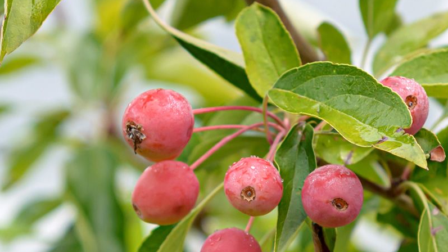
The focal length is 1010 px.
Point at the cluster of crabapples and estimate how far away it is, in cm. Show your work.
Position in the image: (240, 187)
Opposite edges: (138, 179), (413, 133)
Apparent size = sqrt((413 - 138)^2 + (179 - 133)^2) = 279 px
Real size ≈ 6.5 cm
Depth = focal length * real size / apparent size = 1010 * 6.5 / 279 = 23.5 cm
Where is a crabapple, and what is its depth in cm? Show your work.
Position in the image: (158, 124)
Opposite edges: (136, 152), (181, 94)
Apparent size = sqrt((181 - 136)^2 + (152 - 94)^2) = 73 px
Real size ≈ 1.7 cm
Depth = focal length * real size / apparent size = 1010 * 1.7 / 73 = 23.5 cm
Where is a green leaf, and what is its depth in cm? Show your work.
Position in the image: (350, 107)
Opposite edges: (284, 74), (425, 159)
Apparent size = sqrt((425 - 284)^2 + (159 - 74)^2) = 165 px
Real size ≈ 3.7 cm
Depth = focal length * real size / apparent size = 1010 * 3.7 / 165 = 22.6 cm
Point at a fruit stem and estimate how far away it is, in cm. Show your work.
Position in the image: (236, 108)
Opposite edges: (193, 109), (280, 118)
Apparent size = sqrt((280 - 193)^2 + (118 - 109)^2) = 87 px
Real size ≈ 2.3 cm
Depth = focal length * real size / apparent size = 1010 * 2.3 / 87 = 26.7 cm
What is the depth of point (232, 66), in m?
0.271
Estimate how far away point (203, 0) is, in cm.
36.0
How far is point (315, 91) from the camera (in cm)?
23.5
